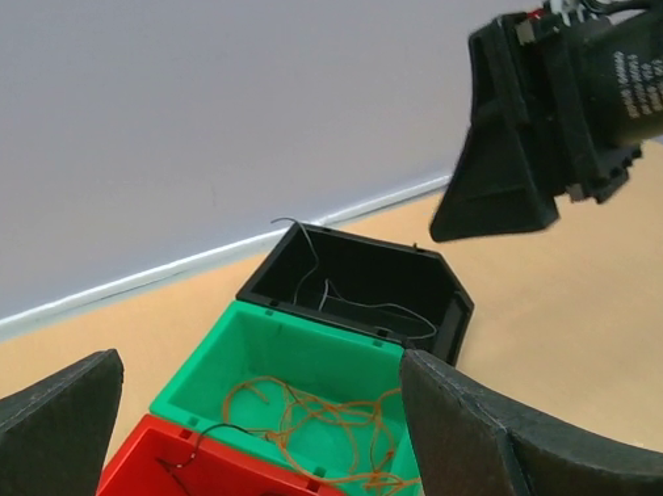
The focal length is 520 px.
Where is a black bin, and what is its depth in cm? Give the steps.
Position in the image: (397, 293)
Edges: (270, 255), (471, 316)
Size in pixels = √((471 − 270)² + (316 − 255)²) = 210 px
True size ≈ 18.3 cm
Depth = focal length × true size / size in pixels = 520 × 18.3 / 210 = 45.3 cm
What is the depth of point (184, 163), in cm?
52.1
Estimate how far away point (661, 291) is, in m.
0.51
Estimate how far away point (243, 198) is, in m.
0.58
